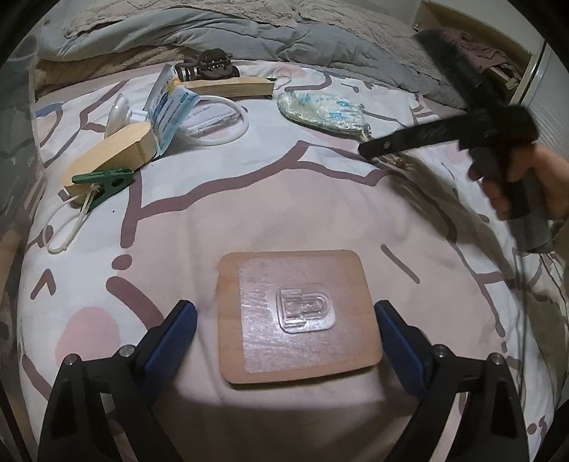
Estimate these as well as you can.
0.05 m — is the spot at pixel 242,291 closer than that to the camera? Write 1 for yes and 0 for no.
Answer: 0
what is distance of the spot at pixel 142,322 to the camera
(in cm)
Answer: 8.9 cm
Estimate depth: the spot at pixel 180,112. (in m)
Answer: 0.154 m
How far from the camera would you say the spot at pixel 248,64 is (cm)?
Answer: 27.6 cm
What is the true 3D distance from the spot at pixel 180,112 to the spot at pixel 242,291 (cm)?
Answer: 14.9 cm
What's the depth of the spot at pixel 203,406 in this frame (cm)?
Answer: 7.2 cm
